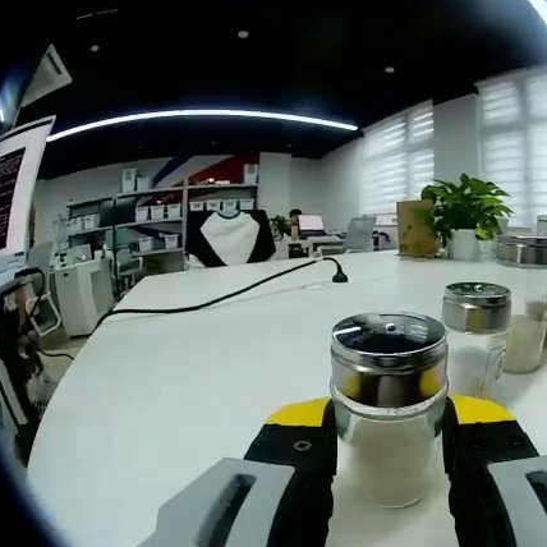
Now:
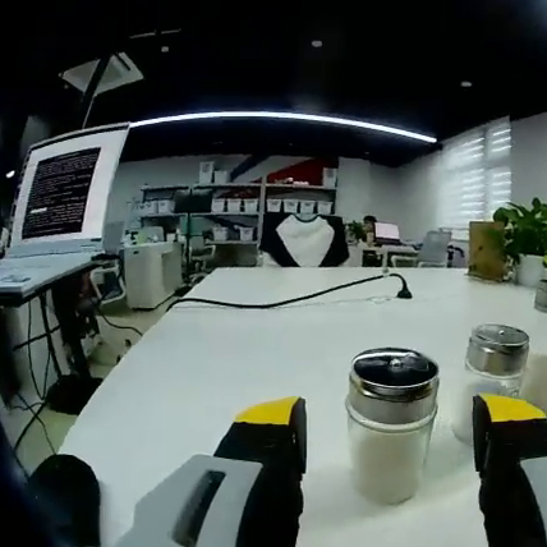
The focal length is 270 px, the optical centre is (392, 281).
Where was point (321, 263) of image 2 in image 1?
[248, 260]
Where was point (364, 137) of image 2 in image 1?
[287, 129]
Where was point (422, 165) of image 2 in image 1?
[343, 154]
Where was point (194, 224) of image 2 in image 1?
[120, 236]
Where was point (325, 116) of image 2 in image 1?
[249, 111]
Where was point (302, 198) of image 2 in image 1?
[224, 198]
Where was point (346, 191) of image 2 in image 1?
[268, 186]
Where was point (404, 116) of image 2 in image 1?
[325, 106]
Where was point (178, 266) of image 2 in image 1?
[108, 284]
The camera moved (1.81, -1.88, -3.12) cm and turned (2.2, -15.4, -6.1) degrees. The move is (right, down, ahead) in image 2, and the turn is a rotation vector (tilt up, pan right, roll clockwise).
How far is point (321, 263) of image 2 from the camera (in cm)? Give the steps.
Match in image 1: (248, 260)
Lens distortion: too large to triangulate
Depth ~ 131.9 cm
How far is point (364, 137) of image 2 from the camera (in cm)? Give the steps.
Match in image 1: (287, 129)
Lens distortion: too large to triangulate
Depth ~ 455.4 cm
